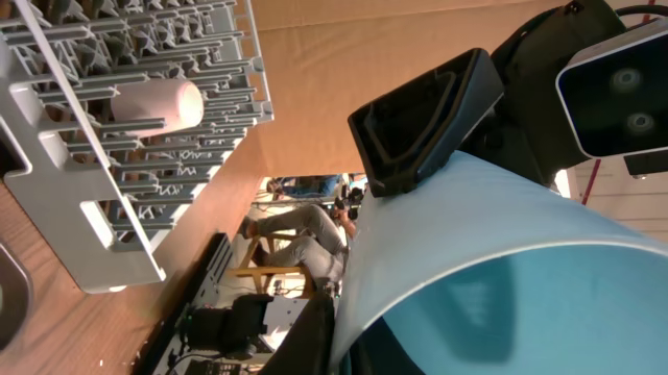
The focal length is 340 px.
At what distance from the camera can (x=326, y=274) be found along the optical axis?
6.475ft

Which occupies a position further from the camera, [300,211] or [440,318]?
[300,211]

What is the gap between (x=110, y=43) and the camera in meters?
0.41

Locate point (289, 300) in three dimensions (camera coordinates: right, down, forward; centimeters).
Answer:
(-6.9, 16.5, 49.7)

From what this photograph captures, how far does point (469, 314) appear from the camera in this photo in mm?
117

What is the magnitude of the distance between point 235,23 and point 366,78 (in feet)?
1.08

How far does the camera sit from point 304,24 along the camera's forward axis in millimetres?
771

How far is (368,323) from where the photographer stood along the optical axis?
2.49 inches

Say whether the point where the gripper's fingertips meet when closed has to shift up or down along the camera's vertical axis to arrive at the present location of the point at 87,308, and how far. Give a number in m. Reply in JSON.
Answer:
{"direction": "down", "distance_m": 0.104}

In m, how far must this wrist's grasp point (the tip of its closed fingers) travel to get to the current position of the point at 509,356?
0.06

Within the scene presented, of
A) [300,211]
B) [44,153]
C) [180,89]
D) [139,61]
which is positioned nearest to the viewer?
[44,153]

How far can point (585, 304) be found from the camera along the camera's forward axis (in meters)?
0.09

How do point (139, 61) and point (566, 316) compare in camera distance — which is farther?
point (139, 61)

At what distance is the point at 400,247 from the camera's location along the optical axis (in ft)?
0.24

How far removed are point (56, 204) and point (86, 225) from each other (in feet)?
0.10

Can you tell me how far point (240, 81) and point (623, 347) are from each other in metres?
0.68

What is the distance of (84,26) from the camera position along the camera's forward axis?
0.944 ft

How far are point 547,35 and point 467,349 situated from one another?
0.18 metres

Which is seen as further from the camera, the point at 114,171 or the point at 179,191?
the point at 179,191

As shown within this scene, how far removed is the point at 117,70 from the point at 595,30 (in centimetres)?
47.0

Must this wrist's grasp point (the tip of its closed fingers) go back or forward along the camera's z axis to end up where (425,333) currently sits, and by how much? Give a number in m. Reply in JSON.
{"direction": "forward", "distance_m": 0.018}

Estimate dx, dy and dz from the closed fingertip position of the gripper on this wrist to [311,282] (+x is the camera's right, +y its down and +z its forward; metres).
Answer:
(-0.145, 0.520, 1.887)

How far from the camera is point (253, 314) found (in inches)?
19.42

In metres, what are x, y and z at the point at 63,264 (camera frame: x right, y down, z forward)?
(-0.290, 0.081, 0.356)

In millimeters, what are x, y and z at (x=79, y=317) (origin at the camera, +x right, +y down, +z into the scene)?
(-285, 144, 373)

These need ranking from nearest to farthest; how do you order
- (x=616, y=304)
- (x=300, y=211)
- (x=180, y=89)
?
(x=616, y=304) → (x=180, y=89) → (x=300, y=211)

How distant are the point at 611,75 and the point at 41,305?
1.567ft
